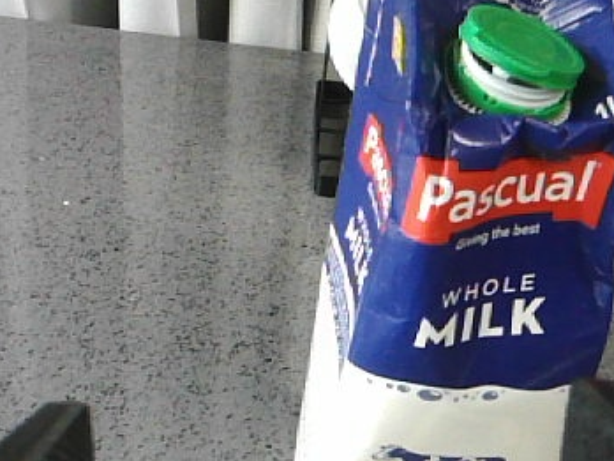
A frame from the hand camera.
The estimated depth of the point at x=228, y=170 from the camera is 0.516 metres.
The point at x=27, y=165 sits 0.500 metres from the camera.
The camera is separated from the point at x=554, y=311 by 0.219 metres.
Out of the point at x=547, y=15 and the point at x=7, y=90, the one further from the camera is the point at x=7, y=90.
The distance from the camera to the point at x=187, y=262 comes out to 0.439 metres.
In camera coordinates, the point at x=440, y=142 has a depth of 0.189 metres.
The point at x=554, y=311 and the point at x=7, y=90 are 0.449 metres apart.
